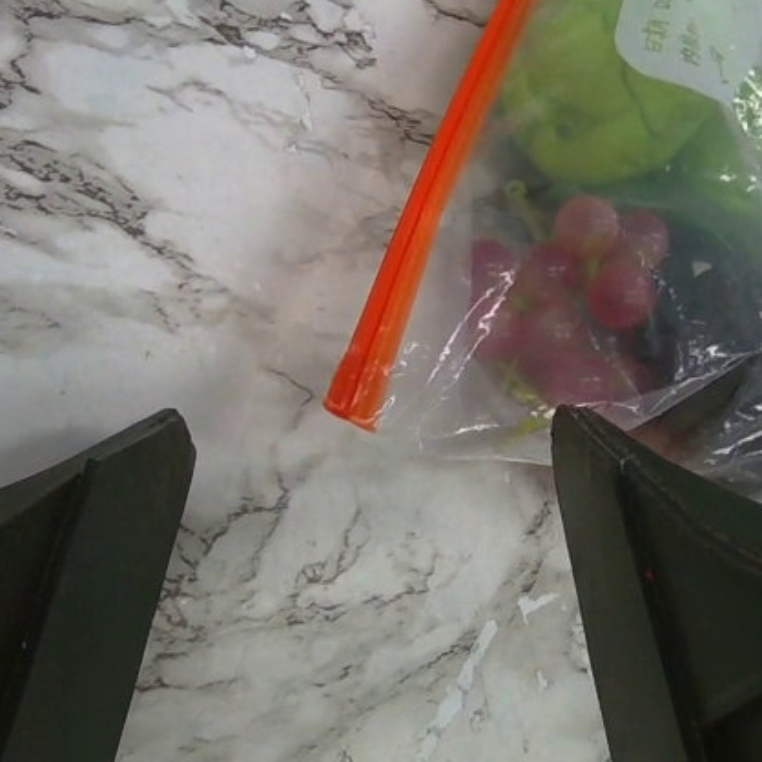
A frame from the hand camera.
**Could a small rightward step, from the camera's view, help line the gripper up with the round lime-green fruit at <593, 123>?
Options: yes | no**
yes

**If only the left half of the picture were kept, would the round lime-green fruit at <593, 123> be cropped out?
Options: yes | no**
yes

